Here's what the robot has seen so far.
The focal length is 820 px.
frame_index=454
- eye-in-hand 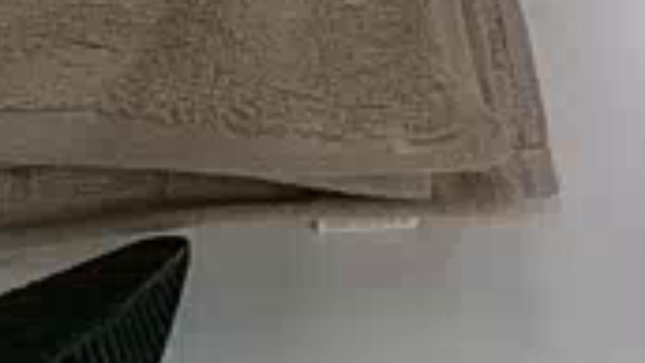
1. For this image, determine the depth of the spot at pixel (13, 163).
Depth: 20.0 cm.
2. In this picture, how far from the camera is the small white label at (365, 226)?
Estimated at 22.1 cm.
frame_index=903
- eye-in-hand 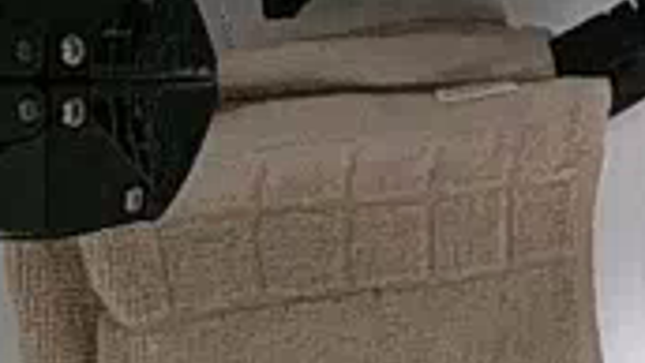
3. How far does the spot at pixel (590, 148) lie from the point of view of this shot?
The depth is 28.4 cm.
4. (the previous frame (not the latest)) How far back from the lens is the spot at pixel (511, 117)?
The camera is 22.4 cm from the spot at pixel (511, 117).
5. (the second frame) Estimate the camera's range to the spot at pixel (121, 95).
Approximately 17.7 cm.
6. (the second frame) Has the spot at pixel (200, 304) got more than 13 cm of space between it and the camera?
yes
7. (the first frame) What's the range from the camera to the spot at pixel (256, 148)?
It's about 20.3 cm away.
